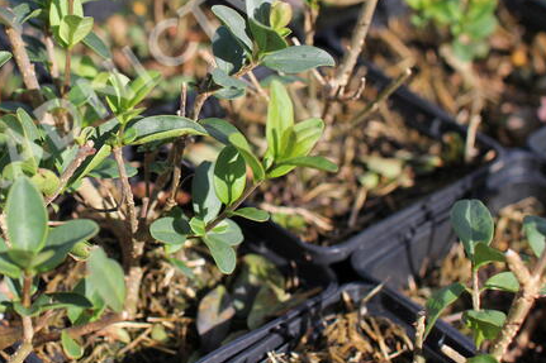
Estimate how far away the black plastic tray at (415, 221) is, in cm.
88.3
